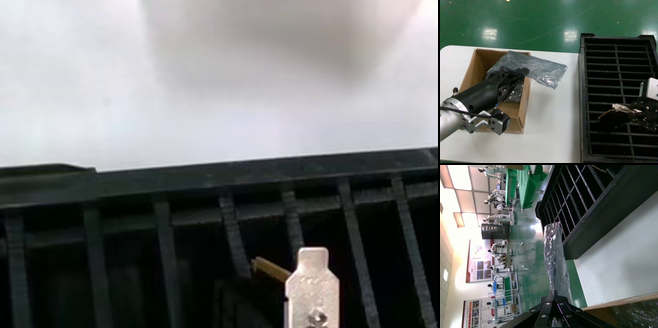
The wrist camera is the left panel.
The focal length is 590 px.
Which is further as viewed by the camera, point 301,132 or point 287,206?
point 301,132

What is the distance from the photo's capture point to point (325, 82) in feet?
1.790

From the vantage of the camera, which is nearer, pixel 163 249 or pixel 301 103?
pixel 163 249

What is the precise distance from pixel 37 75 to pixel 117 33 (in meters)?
0.075

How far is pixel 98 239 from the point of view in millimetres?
340

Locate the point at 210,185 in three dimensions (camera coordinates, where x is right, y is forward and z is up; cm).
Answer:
(-0.5, 34.5, -1.3)

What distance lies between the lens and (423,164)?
368mm

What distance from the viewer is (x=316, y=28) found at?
0.561 metres

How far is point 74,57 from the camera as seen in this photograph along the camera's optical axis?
19.76 inches

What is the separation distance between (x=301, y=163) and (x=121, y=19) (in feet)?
0.799

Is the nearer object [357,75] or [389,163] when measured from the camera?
[389,163]

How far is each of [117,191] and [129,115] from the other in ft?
0.564

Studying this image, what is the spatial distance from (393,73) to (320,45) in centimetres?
7.9

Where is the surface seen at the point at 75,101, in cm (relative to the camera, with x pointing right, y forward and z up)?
(-11.5, 49.0, 5.0)

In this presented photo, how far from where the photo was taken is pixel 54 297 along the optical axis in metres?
0.378

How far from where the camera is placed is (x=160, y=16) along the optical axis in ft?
1.739

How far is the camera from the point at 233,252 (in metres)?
0.358

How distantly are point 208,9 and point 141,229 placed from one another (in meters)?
0.264

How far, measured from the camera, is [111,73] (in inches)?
19.81

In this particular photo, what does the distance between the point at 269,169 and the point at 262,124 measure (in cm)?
16.8

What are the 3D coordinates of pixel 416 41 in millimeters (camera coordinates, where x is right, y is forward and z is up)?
(200, 582, 125)
